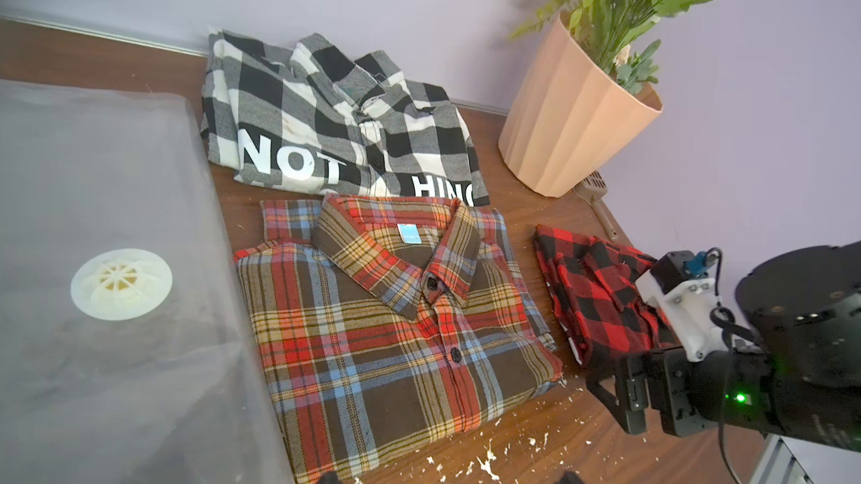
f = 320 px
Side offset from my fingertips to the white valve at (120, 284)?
From here, 233 mm left.
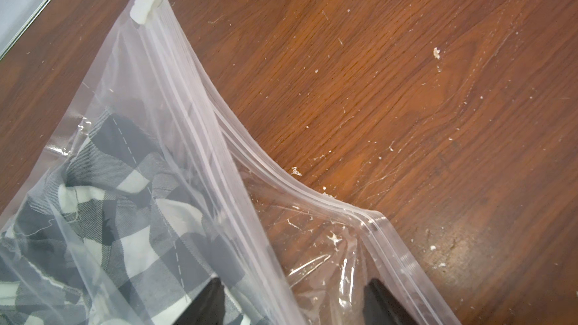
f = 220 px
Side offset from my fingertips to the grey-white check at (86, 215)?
From here, 198 mm left.
